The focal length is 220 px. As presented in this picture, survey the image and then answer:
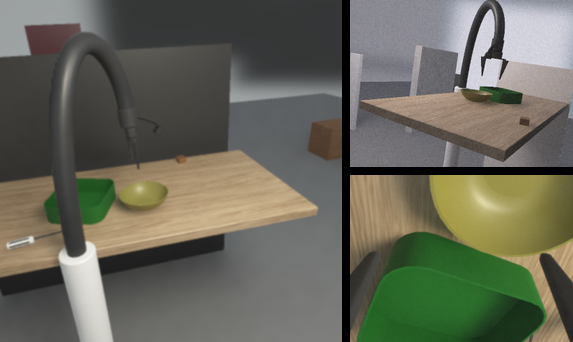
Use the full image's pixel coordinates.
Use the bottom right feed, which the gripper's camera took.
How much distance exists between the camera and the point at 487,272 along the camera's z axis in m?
0.258

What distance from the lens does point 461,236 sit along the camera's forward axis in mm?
212

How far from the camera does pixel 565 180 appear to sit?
0.692 ft

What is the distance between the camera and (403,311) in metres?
0.354

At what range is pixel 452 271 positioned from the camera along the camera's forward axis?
9.13 inches

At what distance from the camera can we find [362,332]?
31.4 cm
